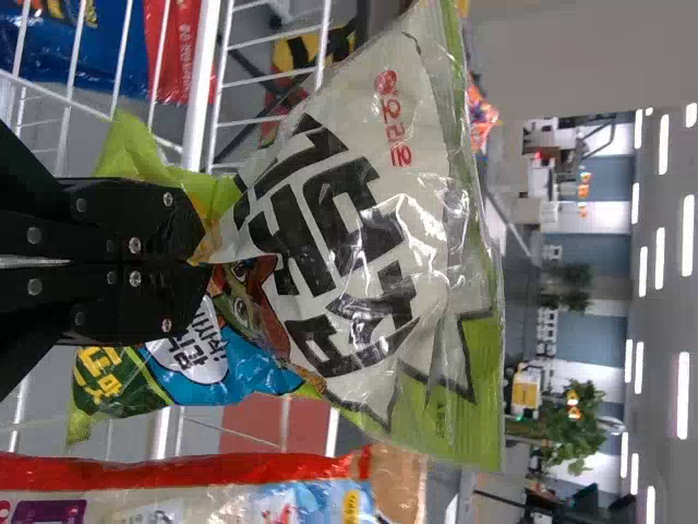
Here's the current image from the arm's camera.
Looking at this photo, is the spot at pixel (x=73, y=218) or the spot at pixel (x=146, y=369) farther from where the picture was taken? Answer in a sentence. It's the spot at pixel (x=146, y=369).
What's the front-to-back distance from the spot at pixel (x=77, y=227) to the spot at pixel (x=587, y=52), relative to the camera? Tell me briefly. Roughly 129.4 cm farther from the camera.
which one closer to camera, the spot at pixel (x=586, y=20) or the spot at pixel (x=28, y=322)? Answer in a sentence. The spot at pixel (x=28, y=322) is in front.
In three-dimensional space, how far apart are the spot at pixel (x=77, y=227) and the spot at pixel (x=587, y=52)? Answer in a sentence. They're about 168.5 cm apart.
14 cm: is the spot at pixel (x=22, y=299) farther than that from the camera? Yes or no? no
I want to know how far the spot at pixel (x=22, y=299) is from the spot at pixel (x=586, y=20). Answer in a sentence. It's about 162.1 cm.
